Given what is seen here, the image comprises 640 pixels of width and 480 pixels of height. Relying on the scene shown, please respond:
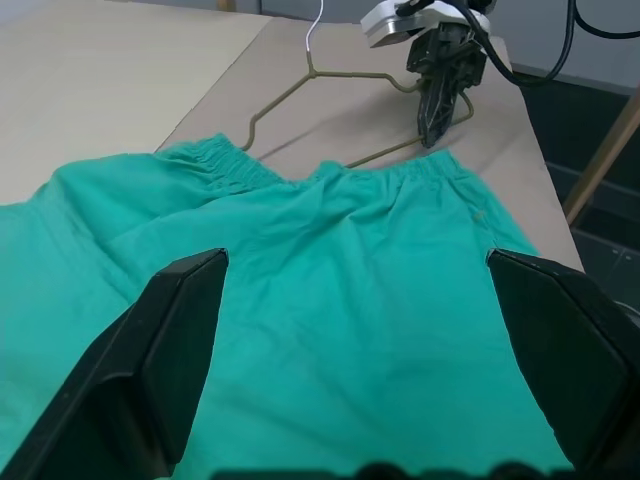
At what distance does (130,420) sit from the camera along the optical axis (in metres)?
0.062

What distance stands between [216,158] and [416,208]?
18.5cm

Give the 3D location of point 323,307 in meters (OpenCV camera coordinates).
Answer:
(0.003, 0.043, 0.258)

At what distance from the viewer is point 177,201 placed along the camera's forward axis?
0.324m

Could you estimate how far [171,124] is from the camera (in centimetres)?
43.2

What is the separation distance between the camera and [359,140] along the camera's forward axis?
41.4cm

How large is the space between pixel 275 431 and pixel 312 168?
24.3 centimetres

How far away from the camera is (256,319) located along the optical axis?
24.9cm

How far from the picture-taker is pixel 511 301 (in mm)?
94

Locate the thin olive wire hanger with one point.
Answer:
[346, 74]

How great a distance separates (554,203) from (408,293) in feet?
0.619

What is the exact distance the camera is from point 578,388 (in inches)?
2.75

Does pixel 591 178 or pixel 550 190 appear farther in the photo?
pixel 591 178

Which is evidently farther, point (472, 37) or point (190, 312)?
point (472, 37)

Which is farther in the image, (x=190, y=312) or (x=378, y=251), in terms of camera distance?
(x=378, y=251)

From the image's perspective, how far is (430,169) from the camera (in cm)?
33.1

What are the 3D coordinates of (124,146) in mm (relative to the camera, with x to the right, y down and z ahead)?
(-199, -98, 399)

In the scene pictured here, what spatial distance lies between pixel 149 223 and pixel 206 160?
0.289ft
